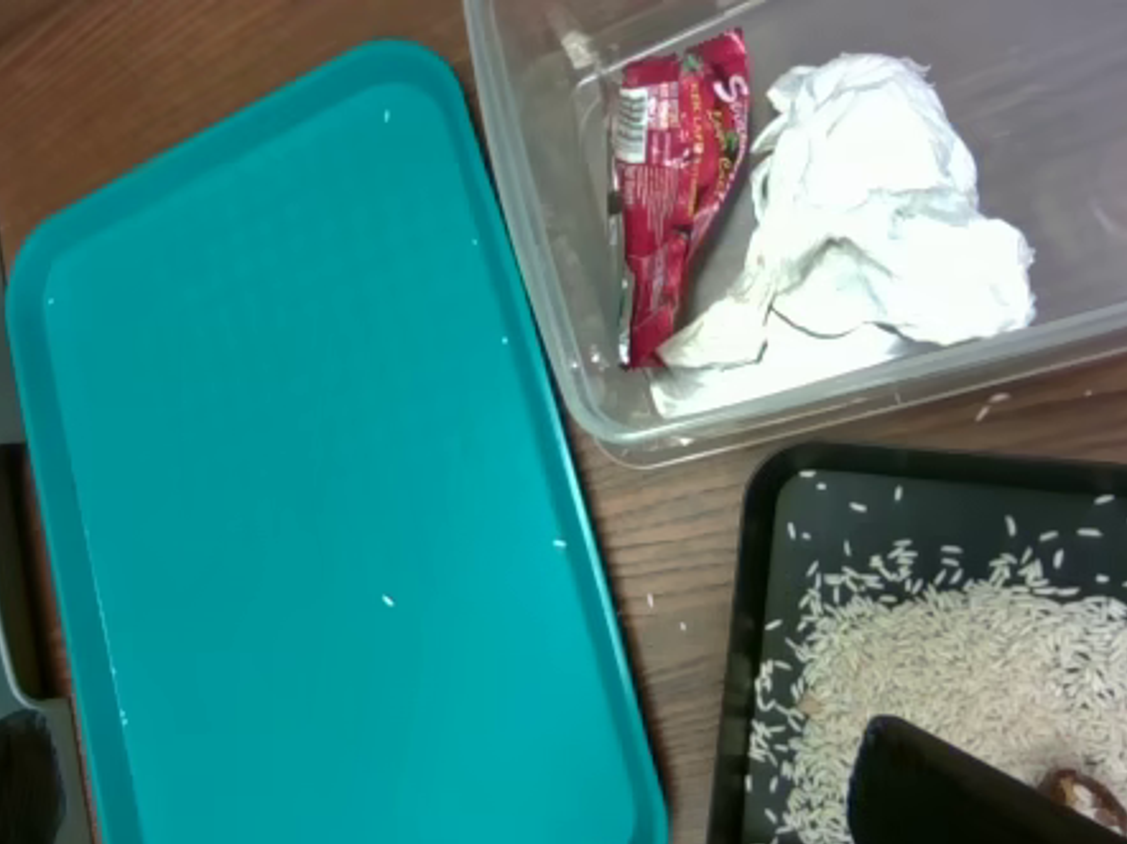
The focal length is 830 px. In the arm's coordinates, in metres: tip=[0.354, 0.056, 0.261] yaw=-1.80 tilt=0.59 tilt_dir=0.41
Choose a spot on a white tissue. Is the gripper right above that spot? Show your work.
White tissue: at (880, 253)
Going straight down, the gripper lands at: (693, 563)
Error right in the image ≈ 0.069 m
Error up in the image ≈ 0.116 m
Image right, in the arm's axes = (cos(yaw), sin(yaw)) = (cos(-1.80), sin(-1.80)) = (-0.227, -0.974)
Image up, in the arm's axes = (-sin(yaw), cos(yaw)) = (0.974, -0.227)
Move = error right × image right + error up × image up = 0.069 × (-0.227, -0.974) + 0.116 × (0.974, -0.227) = (0.097, -0.094) m
New position = tip + move = (0.354, 0.056) + (0.097, -0.094) = (0.451, -0.038) m
Length of the move = √(0.097² + (-0.094)²) = 0.135 m
Lined up (within 0.02 m)? 0.135 ≥ 0.02, so no
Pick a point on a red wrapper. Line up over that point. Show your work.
Red wrapper: at (682, 93)
Going straight down, the gripper lands at: (693, 563)
Error right in the image ≈ -0.001 m
Error up in the image ≈ 0.191 m
Image right, in the arm's axes = (cos(yaw), sin(yaw)) = (cos(-1.80), sin(-1.80)) = (-0.227, -0.974)
Image up, in the arm's axes = (-sin(yaw), cos(yaw)) = (0.974, -0.227)
Move = error right × image right + error up × image up = -0.001 × (-0.227, -0.974) + 0.191 × (0.974, -0.227) = (0.186, -0.042) m
New position = tip + move = (0.354, 0.056) + (0.186, -0.042) = (0.540, 0.014) m
Length of the move = √(0.186² + (-0.042)²) = 0.191 m
Already lined up (within 0.02 m)? 0.191 ≥ 0.02, so no
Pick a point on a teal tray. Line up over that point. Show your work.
Teal tray: at (370, 756)
Going straight down, the gripper lands at: (693, 563)
Error right in the image ≈ -0.150 m
Error up in the image ≈ -0.098 m
Image right, in the arm's axes = (cos(yaw), sin(yaw)) = (cos(-1.80), sin(-1.80)) = (-0.227, -0.974)
Image up, in the arm's axes = (-sin(yaw), cos(yaw)) = (0.974, -0.227)
Move = error right × image right + error up × image up = -0.150 × (-0.227, -0.974) + (-0.098) × (0.974, -0.227) = (-0.061, 0.168) m
New position = tip + move = (0.354, 0.056) + (-0.061, 0.168) = (0.293, 0.224) m
Length of the move = √((-0.061)² + 0.168²) = 0.179 m
Already lined up (within 0.02 m)? 0.179 ≥ 0.02, so no
